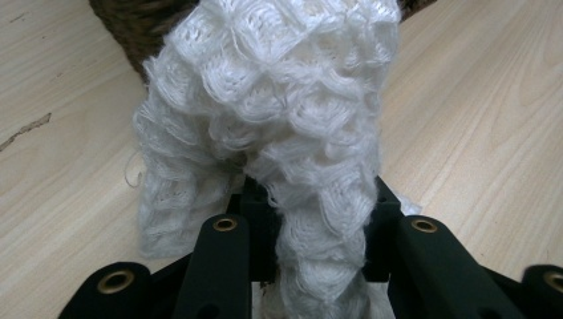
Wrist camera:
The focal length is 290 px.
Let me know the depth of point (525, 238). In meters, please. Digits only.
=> 0.145
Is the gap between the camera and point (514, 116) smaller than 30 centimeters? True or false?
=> true
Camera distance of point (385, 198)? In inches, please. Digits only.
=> 3.0
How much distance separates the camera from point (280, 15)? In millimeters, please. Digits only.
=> 66
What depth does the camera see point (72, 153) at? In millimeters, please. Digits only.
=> 153
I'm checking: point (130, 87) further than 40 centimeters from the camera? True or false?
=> false
